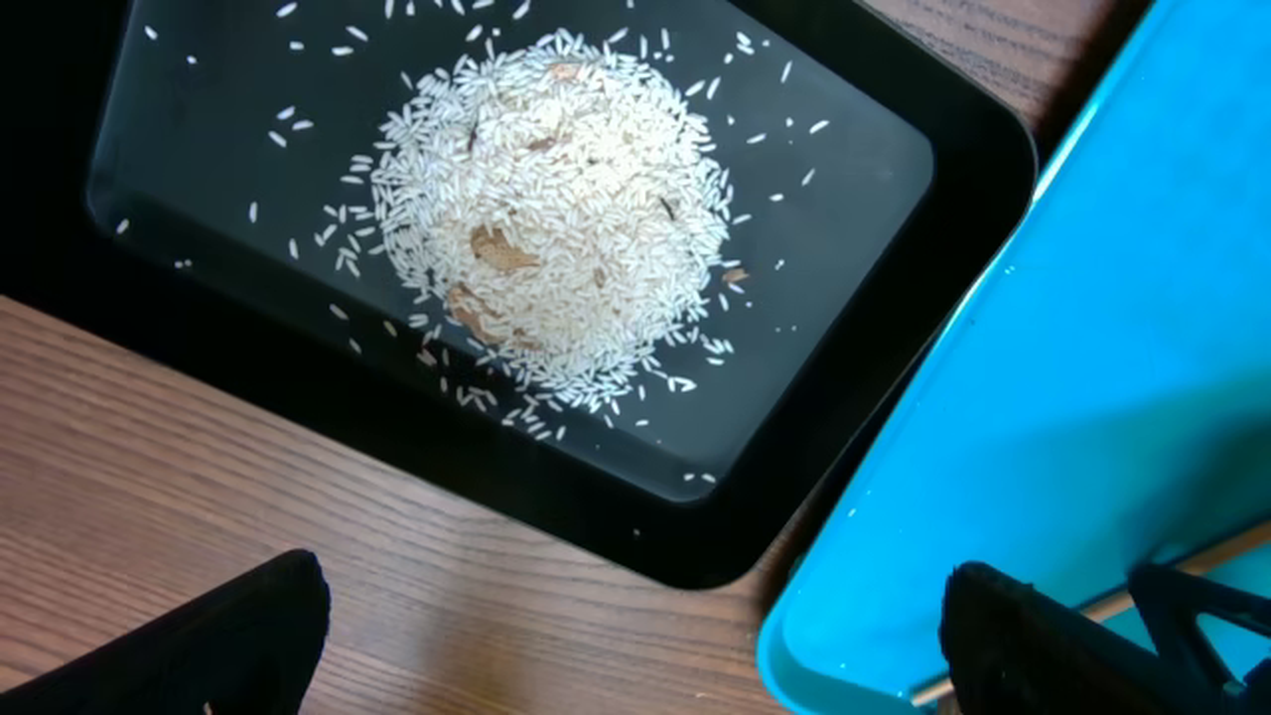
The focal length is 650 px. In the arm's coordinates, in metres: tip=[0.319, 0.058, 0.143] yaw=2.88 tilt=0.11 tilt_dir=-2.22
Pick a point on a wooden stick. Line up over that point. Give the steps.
Wooden stick: at (1115, 608)
Where the gripper would land: (620, 314)
Error right in the picture ≈ 0.228 m
Error up in the picture ≈ -0.143 m
Picture right, in the arm's axes = (cos(yaw), sin(yaw)) = (cos(2.88), sin(2.88)) = (-0.966, 0.259)
Picture up, in the arm's axes = (-sin(yaw), cos(yaw)) = (-0.259, -0.966)
Move = error right × picture right + error up × picture up = 0.228 × (-0.966, 0.259) + (-0.143) × (-0.259, -0.966) = (-0.183, 0.197) m
Goal = tip + move = (0.319, 0.058) + (-0.183, 0.197) = (0.136, 0.255) m
Distance to move = √((-0.183)² + 0.197²) = 0.269 m
Already lined up (within 0.02 m)? 0.269 ≥ 0.02, so no
